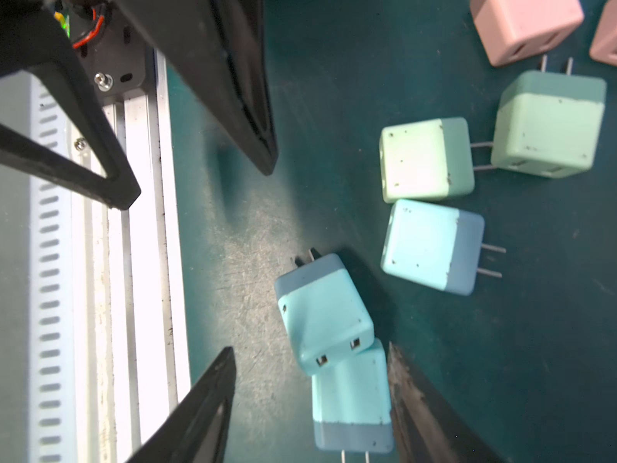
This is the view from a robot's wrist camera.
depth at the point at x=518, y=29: 14.5 centimeters
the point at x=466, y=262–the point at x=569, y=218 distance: 7.7 centimeters
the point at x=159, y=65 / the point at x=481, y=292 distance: 28.1 centimeters
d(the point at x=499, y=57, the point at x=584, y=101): 5.0 centimeters
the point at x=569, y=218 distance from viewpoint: 15.5 centimeters
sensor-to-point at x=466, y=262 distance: 13.8 centimeters
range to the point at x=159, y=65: 20.5 centimeters
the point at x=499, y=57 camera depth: 15.6 centimeters
